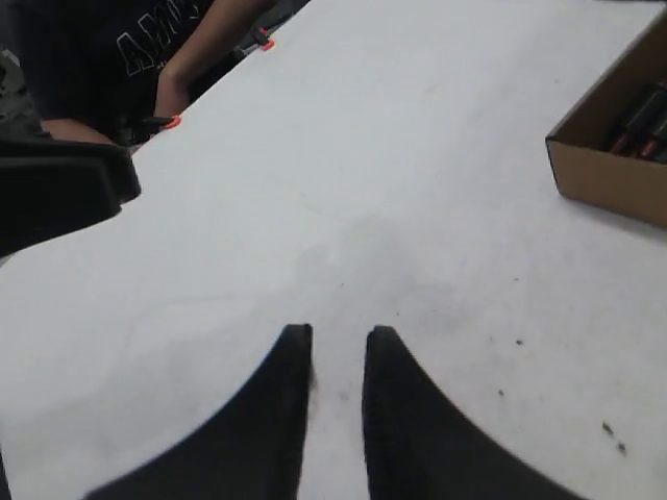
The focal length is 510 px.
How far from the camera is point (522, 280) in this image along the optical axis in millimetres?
291

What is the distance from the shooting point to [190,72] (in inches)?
32.48

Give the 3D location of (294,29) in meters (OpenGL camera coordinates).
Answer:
(-0.060, 0.261, -0.675)

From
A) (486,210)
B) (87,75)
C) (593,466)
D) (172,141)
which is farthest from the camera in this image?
(87,75)

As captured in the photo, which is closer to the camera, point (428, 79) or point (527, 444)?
point (527, 444)

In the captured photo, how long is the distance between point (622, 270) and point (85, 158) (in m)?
0.259

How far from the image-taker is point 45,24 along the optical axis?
2.620 feet

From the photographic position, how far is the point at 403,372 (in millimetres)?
101

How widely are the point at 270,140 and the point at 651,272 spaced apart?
1.198 ft

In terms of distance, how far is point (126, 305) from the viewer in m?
0.451

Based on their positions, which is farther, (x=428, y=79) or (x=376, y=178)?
(x=428, y=79)

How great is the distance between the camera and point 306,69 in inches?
23.03

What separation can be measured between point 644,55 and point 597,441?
23.1 cm

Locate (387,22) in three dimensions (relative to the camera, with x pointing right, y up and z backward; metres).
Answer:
(0.052, 0.228, -0.568)

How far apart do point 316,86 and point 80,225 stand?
0.397m

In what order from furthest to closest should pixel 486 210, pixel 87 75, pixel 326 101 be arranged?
pixel 87 75 > pixel 326 101 > pixel 486 210

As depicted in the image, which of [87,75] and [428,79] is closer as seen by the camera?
[428,79]

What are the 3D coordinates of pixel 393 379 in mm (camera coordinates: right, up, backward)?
(10, -30, -100)

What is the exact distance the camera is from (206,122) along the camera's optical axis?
24.28 inches

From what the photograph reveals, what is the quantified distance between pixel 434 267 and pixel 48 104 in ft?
2.599

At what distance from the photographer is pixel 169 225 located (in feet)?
1.655

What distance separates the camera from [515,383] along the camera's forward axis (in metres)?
0.256

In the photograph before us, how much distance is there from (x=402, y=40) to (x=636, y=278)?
13.95 inches
